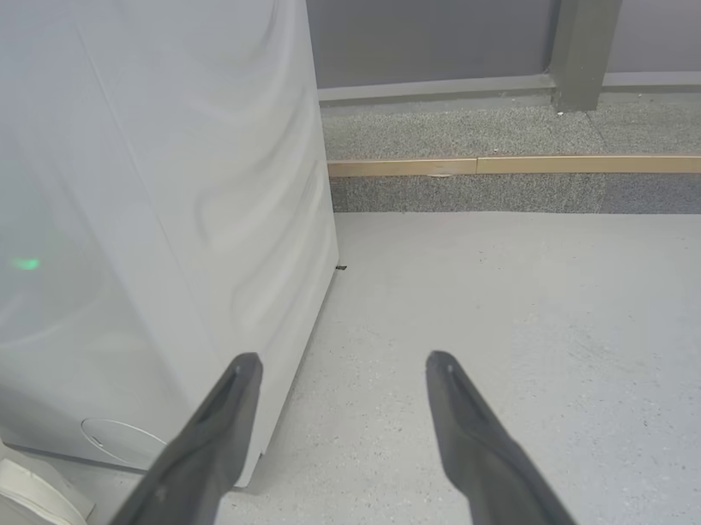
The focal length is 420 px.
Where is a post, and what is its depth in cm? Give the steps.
Position in the image: (581, 41)
Edges: (553, 47), (608, 56)
Size in pixels = sqrt((608 - 553)^2 + (56 - 47)^2) = 56 px
Real size: about 10.8 cm
Depth = focal length * real size / size in pixels = 420 * 10.8 / 56 = 81.0 cm
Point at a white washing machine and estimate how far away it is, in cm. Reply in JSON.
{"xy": [67, 229], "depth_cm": 23.4}
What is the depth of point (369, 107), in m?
1.014
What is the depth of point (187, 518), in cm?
7.4
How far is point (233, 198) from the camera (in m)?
0.380
